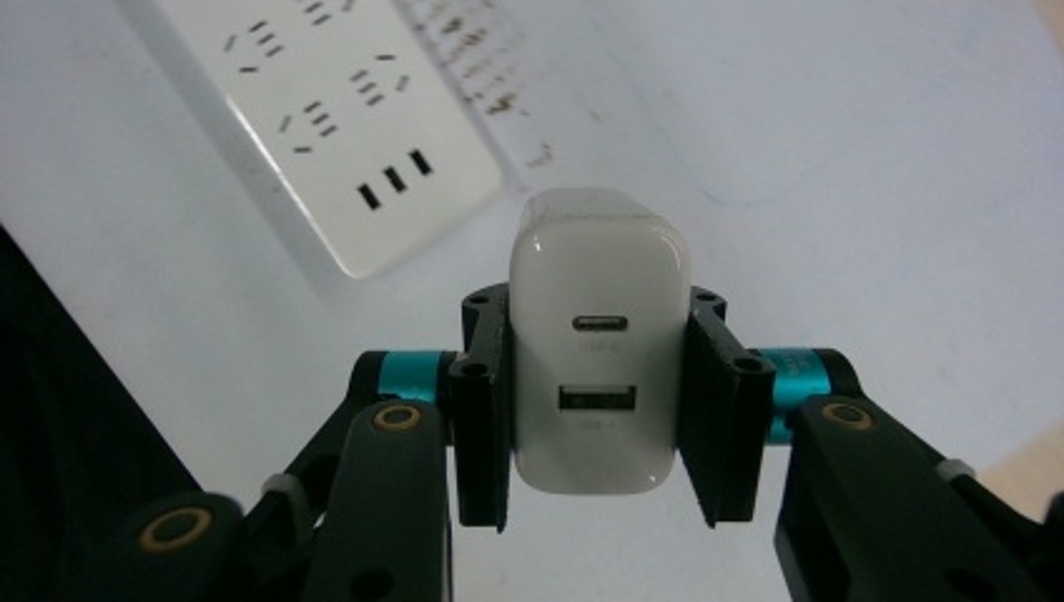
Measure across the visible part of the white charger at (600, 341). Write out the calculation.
Real span ≈ 2.9 cm
Endpoints: (515, 341), (681, 341)
Apparent span = 681 - 515 = 166 px
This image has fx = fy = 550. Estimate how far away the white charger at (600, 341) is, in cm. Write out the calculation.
Distance = focal length * real span / apparent span = 550 * 2.9 / 166 = 9.6 cm
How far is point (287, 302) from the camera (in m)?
0.276
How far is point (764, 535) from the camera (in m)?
0.293
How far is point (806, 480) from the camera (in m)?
0.068
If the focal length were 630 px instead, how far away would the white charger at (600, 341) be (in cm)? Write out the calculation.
Distance = focal length * real span / apparent span = 630 * 2.9 / 166 = 11.0 cm
